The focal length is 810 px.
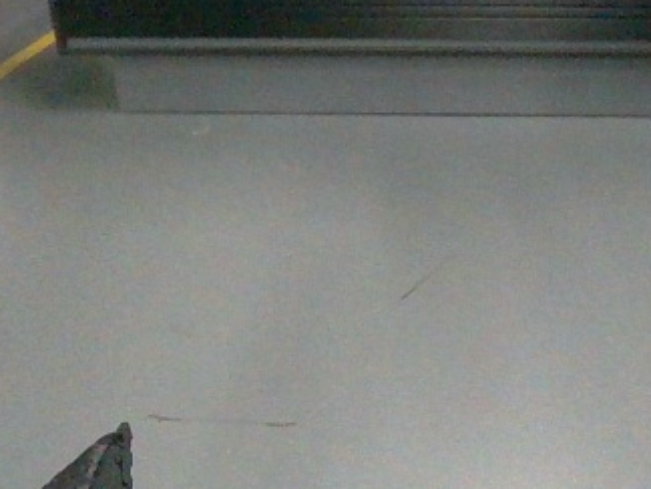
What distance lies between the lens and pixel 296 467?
910 mm

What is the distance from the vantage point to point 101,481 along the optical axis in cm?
8.9

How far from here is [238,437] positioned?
956 millimetres

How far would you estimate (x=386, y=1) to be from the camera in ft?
5.330

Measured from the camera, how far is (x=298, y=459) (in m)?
0.920
